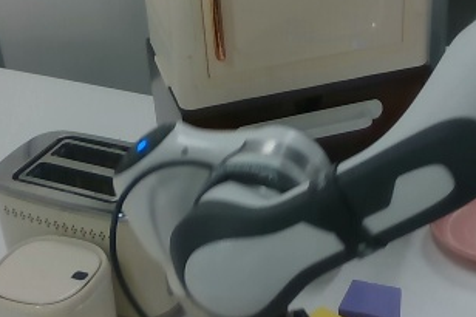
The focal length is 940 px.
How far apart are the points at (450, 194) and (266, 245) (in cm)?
13.0
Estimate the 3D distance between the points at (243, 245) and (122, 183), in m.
0.154
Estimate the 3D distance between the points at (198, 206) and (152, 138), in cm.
10.2
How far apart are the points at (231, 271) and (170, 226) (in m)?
0.123
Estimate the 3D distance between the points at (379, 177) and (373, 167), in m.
0.007
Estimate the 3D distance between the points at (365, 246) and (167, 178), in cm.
19.0
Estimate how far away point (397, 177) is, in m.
0.615
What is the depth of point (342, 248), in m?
0.648
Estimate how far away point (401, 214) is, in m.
0.627
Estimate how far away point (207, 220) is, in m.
0.672
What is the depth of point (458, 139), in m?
0.599
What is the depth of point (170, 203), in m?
0.769
